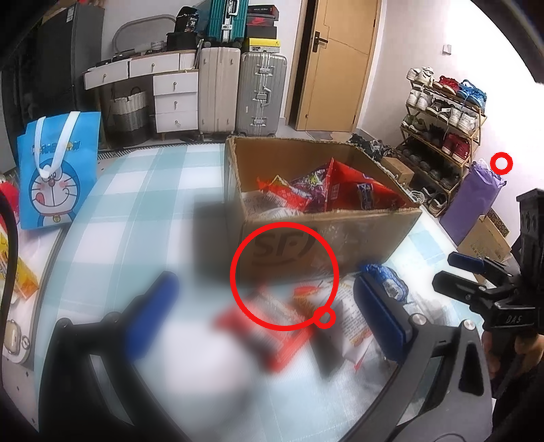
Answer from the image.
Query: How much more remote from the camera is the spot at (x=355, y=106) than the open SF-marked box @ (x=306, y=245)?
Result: 82.7 inches.
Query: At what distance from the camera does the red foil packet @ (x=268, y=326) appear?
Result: 6.2 inches.
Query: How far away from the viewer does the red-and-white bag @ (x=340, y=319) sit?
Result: 6.1 inches.
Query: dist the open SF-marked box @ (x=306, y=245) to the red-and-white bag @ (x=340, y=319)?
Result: 2.9 inches.
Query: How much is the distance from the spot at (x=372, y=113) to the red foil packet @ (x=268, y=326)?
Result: 114.0 inches.
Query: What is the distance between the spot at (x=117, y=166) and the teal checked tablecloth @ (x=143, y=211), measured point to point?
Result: 7.9 inches.
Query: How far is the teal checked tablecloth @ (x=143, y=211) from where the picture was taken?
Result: 11.2 inches.
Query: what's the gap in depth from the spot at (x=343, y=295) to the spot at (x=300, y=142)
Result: 4.3 inches.
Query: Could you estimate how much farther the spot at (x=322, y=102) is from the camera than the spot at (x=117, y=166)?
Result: 65.5 inches.
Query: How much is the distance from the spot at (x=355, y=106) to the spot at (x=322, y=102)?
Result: 23.4 inches.
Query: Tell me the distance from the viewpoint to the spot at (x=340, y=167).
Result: 8.9 inches.
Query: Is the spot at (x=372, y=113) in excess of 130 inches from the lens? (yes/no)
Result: No.
